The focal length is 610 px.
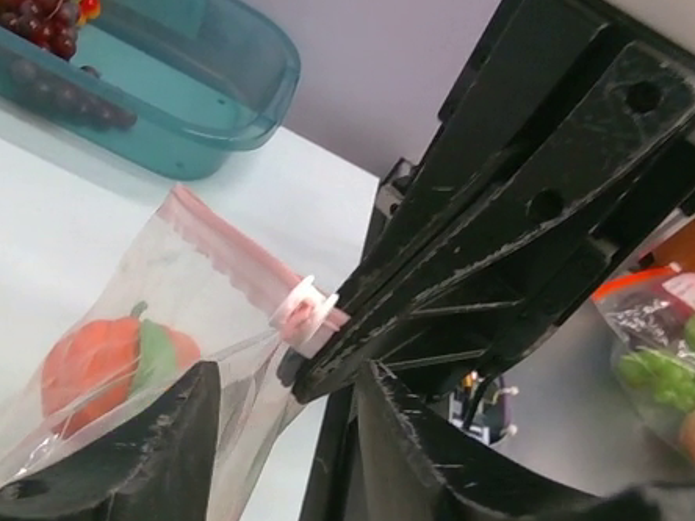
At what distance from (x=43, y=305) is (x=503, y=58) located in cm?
38.2

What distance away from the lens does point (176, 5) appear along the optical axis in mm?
681

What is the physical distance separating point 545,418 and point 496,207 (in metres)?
0.50

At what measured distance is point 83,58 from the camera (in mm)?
637

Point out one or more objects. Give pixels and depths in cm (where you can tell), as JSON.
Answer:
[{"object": "zip-top bag", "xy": [179, 301]}, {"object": "zipper", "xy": [234, 246], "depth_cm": 19.0}]

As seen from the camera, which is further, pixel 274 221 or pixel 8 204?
pixel 274 221

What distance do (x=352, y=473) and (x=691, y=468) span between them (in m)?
0.42

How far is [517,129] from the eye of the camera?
0.17m

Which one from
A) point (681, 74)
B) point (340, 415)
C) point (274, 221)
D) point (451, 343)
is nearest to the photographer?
point (681, 74)

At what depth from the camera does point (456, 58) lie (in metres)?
0.70

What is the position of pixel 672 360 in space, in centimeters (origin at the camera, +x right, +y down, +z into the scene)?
(35.2, 11.0, 68.7)

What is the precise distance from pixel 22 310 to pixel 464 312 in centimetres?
35.9

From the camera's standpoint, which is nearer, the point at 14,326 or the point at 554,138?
the point at 554,138

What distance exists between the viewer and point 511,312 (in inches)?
7.65

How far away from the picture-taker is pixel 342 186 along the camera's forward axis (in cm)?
70.3

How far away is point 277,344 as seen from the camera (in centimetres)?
17.2

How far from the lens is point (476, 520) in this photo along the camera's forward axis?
2.35 inches

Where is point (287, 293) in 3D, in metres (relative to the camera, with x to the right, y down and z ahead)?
(-0.017, 0.009, 0.173)
